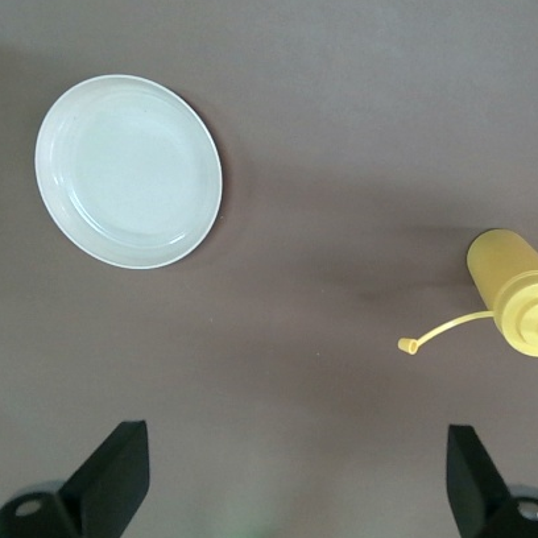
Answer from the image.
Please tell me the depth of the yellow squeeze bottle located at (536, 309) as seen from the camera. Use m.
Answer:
I'd say 0.373 m.
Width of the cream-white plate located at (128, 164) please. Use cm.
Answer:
It's about 19.7 cm across.
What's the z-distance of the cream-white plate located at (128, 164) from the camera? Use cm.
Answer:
Close to 53.9 cm.
